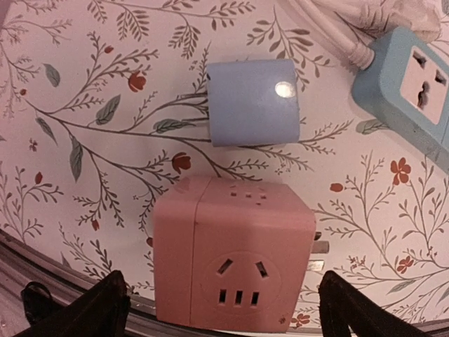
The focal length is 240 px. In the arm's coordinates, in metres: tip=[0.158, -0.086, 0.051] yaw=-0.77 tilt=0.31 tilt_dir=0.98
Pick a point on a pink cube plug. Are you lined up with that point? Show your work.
Pink cube plug: pixel (235, 263)
Where the gripper would land: (223, 289)
Gap right in the picture ≈ 0.005 m
Gap up in the picture ≈ 0.018 m
Picture right, in the arm's axes = (cos(yaw), sin(yaw)) = (cos(-0.77), sin(-0.77)) = (0.718, -0.696)
Picture up, in the arm's axes = (-sin(yaw), cos(yaw)) = (0.696, 0.718)
Move = gap right × picture right + gap up × picture up = 0.005 × (0.718, -0.696) + 0.018 × (0.696, 0.718) = (0.016, 0.009) m
New position = tip + move = (0.158, -0.086) + (0.016, 0.009) = (0.174, -0.077) m
Distance to move = √(0.016² + 0.009²) = 0.018 m
Lined up (within 0.02 m)? 0.018 < 0.02, so yes
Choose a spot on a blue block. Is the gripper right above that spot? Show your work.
Blue block: pixel (252, 102)
Where the gripper would land: (223, 289)
Gap right in the picture ≈ 0.011 m
Gap up in the picture ≈ 0.079 m
Picture right, in the arm's axes = (cos(yaw), sin(yaw)) = (cos(-0.77), sin(-0.77)) = (0.718, -0.696)
Picture up, in the arm's axes = (-sin(yaw), cos(yaw)) = (0.696, 0.718)
Move = gap right × picture right + gap up × picture up = 0.011 × (0.718, -0.696) + 0.079 × (0.696, 0.718) = (0.063, 0.049) m
New position = tip + move = (0.158, -0.086) + (0.063, 0.049) = (0.221, -0.037) m
Distance to move = √(0.063² + 0.049²) = 0.080 m
Lined up (within 0.02 m)? 0.080 ≥ 0.02, so no
